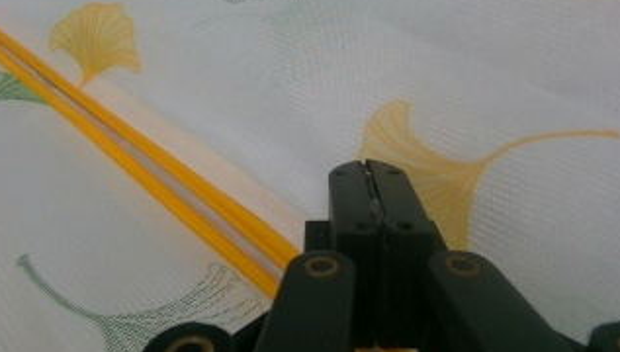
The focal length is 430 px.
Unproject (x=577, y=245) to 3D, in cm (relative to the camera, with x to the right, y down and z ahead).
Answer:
(5.4, 1.4, 8.4)

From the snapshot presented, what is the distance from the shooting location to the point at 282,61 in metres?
0.129

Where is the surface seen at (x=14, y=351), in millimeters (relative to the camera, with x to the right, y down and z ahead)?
(-89, 53, 131)

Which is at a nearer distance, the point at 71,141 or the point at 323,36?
the point at 323,36

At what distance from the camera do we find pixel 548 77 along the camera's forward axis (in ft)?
0.319

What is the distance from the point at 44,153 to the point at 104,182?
0.035 m

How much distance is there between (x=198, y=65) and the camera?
14.2 centimetres

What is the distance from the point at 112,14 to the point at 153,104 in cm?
5.3

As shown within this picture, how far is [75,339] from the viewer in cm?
12.4

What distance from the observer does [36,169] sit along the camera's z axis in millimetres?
155

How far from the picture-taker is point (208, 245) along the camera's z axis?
11.7 centimetres

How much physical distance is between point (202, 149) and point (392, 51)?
6.2 centimetres

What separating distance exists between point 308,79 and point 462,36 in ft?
0.143

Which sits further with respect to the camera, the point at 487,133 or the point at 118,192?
the point at 118,192

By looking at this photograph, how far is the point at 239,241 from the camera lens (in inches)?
4.50

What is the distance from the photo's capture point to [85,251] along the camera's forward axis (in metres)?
0.134

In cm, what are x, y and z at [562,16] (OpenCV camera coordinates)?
(6.2, -3.9, 10.1)

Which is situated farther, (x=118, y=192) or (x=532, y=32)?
(x=118, y=192)

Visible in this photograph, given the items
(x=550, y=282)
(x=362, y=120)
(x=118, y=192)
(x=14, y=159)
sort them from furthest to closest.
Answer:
(x=14, y=159), (x=118, y=192), (x=362, y=120), (x=550, y=282)

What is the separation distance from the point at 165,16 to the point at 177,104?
0.131 ft

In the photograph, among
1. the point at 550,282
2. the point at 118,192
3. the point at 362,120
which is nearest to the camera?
the point at 550,282

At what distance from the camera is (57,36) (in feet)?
0.583

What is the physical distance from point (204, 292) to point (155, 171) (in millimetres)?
43
